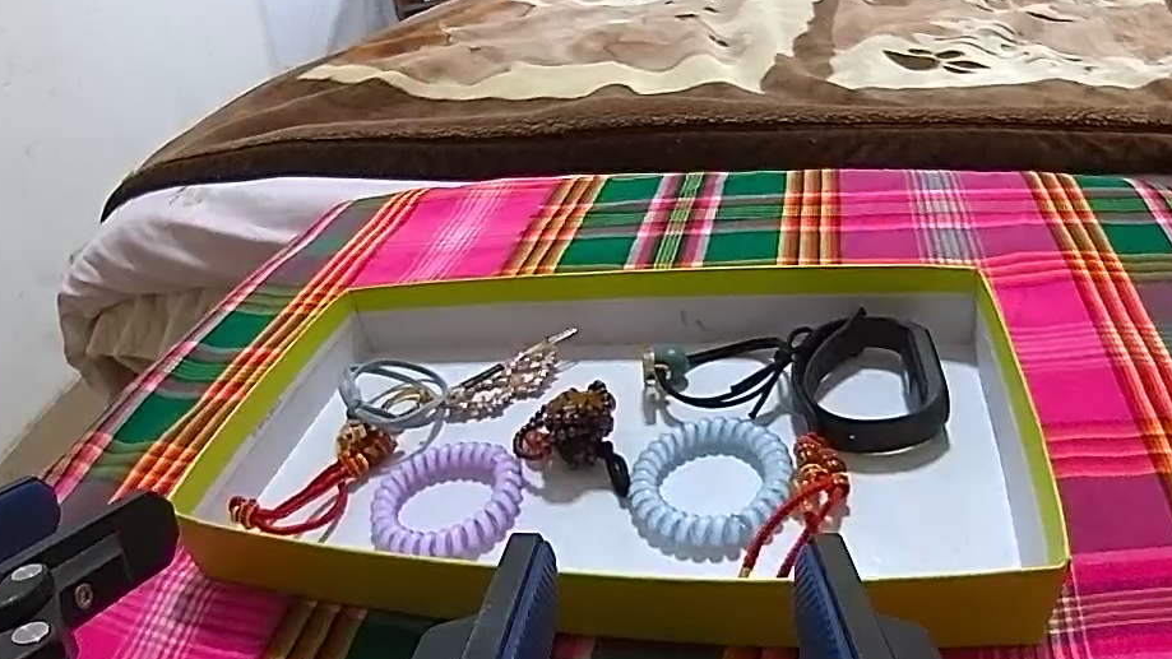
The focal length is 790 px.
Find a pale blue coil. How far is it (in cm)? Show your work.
Pixel: (677, 532)
Opposite edges: (630, 484), (788, 484)
Size in the image = 788 - 630 = 158 px
Physical size ≈ 5.0 cm
Depth = focal length · physical size / size in the image = 790 · 5.0 / 158 = 25.0 cm
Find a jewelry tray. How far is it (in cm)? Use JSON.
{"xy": [954, 527], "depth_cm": 22.5}
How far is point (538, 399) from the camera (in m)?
0.30
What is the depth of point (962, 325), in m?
0.29
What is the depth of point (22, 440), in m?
1.11
